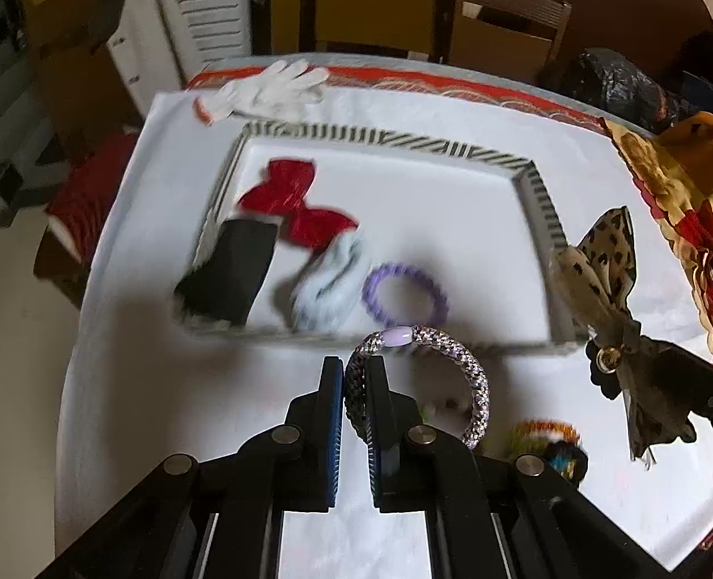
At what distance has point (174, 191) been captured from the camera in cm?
32.2

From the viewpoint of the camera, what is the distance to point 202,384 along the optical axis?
0.239 m

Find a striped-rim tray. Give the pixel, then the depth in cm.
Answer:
(393,136), 34.2 cm

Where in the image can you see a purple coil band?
(406,289)

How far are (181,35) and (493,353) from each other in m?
0.965

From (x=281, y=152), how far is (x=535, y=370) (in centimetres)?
33.7

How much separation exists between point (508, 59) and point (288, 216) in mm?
913

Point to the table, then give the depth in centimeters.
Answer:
(552, 169), 41.3 centimeters

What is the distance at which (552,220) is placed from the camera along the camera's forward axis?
1.046 ft

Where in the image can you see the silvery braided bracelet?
(445, 367)

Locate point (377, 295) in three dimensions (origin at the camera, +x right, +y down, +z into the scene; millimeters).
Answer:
(18, 5, 288)

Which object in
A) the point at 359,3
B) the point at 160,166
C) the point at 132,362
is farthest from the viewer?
the point at 359,3

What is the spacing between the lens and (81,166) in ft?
2.440

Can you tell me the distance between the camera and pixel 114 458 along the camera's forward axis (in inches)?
7.84

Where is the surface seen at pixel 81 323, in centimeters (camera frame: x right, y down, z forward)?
(-25.9, 3.5, 25.2)

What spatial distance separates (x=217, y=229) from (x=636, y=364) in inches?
12.34

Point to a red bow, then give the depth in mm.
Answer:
(297,206), 299 mm

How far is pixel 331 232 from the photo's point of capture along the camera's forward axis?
0.294m

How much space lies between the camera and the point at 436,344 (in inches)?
5.57

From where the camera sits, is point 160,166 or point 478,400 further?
point 160,166

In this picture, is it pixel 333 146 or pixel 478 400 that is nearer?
pixel 478 400

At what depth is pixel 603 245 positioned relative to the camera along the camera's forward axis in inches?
6.07

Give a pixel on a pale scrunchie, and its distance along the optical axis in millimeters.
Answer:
(327, 276), 243 millimeters
